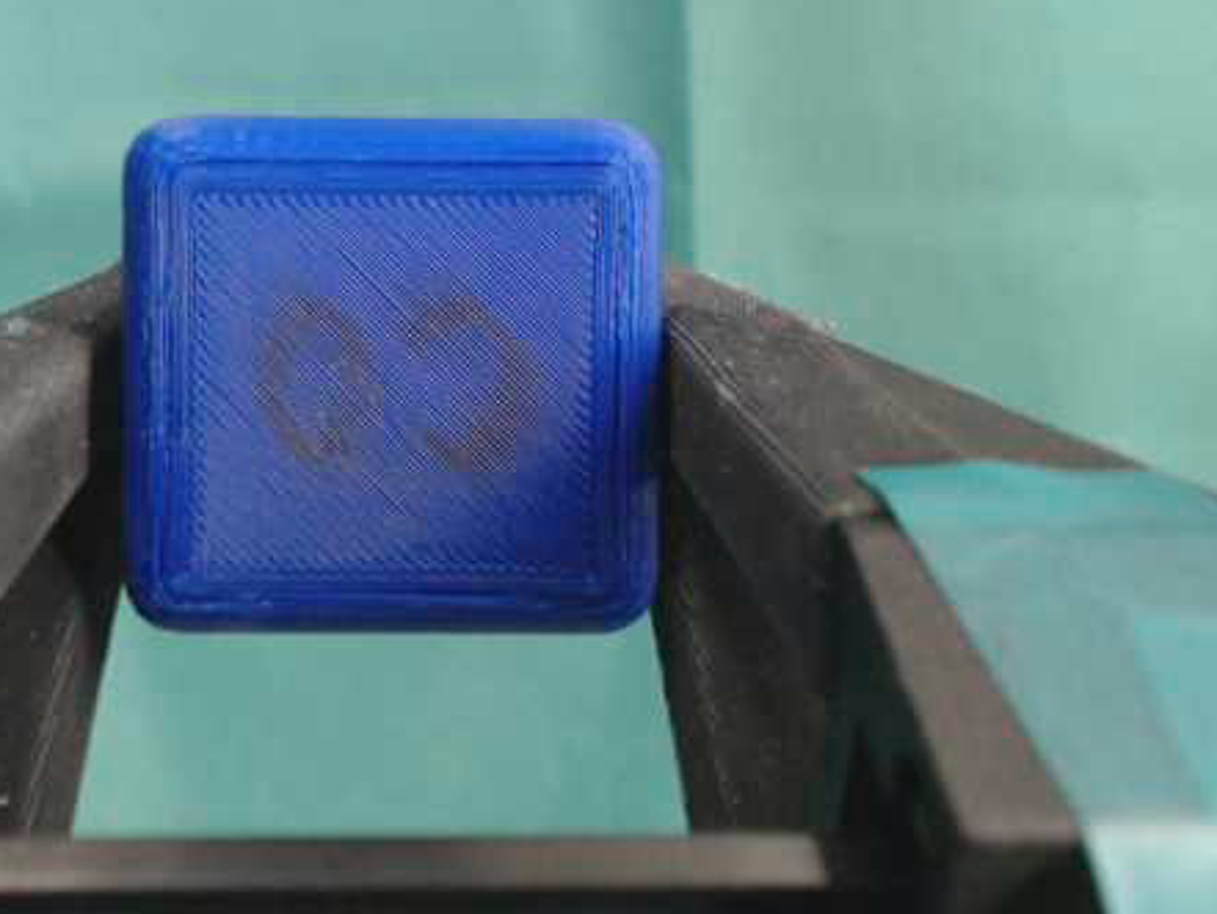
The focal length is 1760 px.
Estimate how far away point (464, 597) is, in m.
0.138
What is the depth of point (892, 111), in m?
0.425
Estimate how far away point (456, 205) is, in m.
0.138
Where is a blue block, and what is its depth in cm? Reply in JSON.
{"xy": [393, 321], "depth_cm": 13.8}
